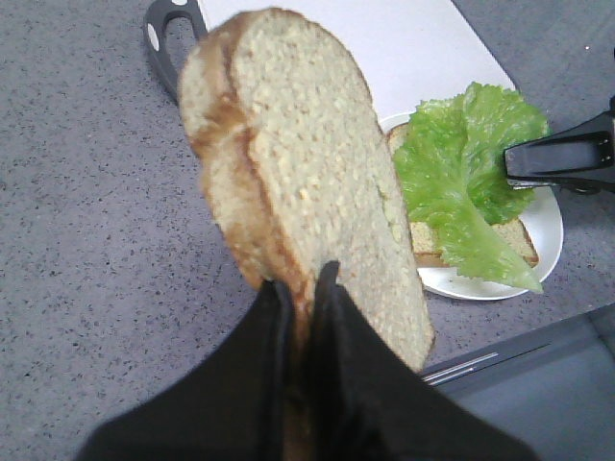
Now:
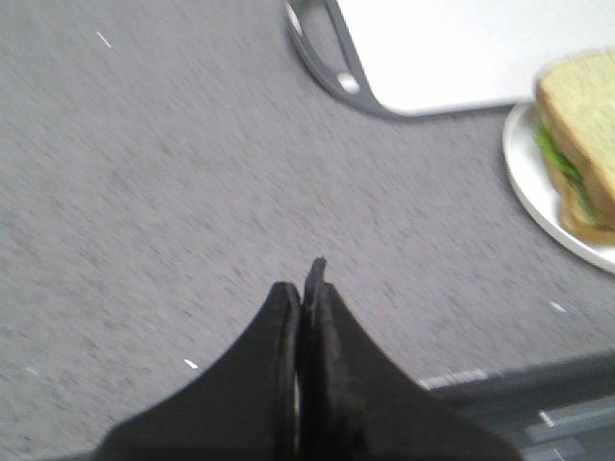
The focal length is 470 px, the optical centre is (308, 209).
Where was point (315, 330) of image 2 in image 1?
on the gripper
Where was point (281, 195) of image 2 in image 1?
[133, 235]
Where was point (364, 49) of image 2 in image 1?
hidden
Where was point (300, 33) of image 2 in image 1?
[158, 49]
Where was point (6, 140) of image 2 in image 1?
out of view
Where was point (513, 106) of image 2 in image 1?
hidden
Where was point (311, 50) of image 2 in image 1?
[171, 71]
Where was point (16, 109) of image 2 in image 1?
out of view
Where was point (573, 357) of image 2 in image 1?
hidden
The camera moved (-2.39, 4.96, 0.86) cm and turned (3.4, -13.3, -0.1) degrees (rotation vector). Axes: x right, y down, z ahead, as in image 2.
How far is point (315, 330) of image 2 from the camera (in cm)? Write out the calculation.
Same point in image 1: it moves with the camera, so can't triangulate
Depth by eye: about 10.3 cm
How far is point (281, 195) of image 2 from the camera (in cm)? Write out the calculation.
Same point in image 1: (133, 235)
Lens distortion: small
Corrected for the turn = (133, 235) rotated by (-3.4, 13.3, 0.1) degrees = (249, 261)
Disparity in y = 261 - 195 = 66 px
Pixels from centre = 261 - 209 = 52 px
Depth = (focal length * move down - pixels from centre * move ahead) / disparity = (470 * 4.96 - 52 * 0.86) / 66 = (2331.2 - 44.72) / 66 = 2286.48 / 66 = 34.6 cm
